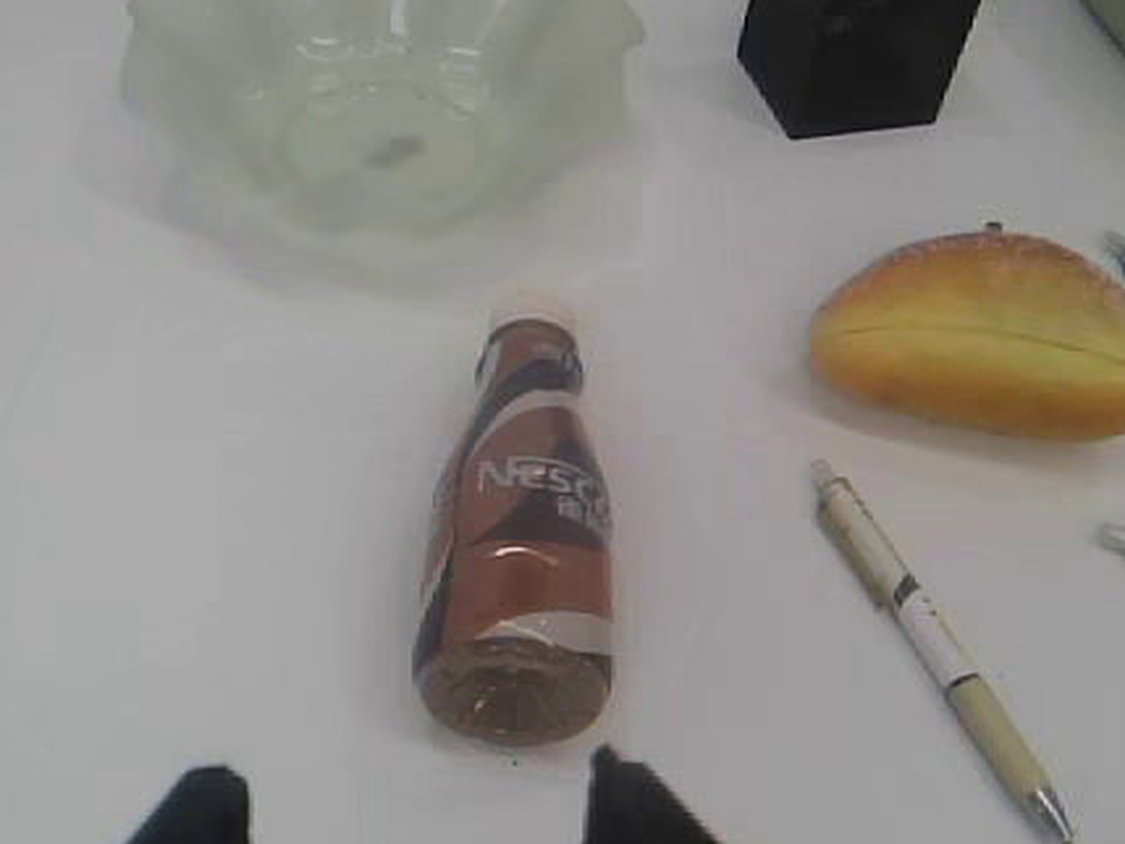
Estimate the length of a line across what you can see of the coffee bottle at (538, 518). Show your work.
Real size ≈ 5.3 cm
Endpoints: (434, 518), (609, 518)
Size in the image = 609 - 434 = 175 px
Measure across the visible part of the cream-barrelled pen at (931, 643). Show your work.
Real size ≈ 14.6 cm
Endpoints: (813, 471), (1069, 842)
Size in the image = sqrt((1069 - 813)^2 + (842 - 471)^2) = 451 px
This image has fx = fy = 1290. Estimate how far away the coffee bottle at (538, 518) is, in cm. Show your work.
Depth = focal length * real size / size in the image = 1290 * 5.3 / 175 = 39.1 cm
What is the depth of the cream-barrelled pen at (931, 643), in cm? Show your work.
Depth = focal length * real size / size in the image = 1290 * 14.6 / 451 = 41.8 cm
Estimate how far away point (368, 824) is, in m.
0.378
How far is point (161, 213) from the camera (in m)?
0.551
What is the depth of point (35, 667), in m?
0.410
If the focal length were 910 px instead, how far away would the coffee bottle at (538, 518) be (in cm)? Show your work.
Depth = focal length * real size / size in the image = 910 * 5.3 / 175 = 27.6 cm
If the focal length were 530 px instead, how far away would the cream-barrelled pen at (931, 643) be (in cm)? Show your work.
Depth = focal length * real size / size in the image = 530 * 14.6 / 451 = 17.2 cm
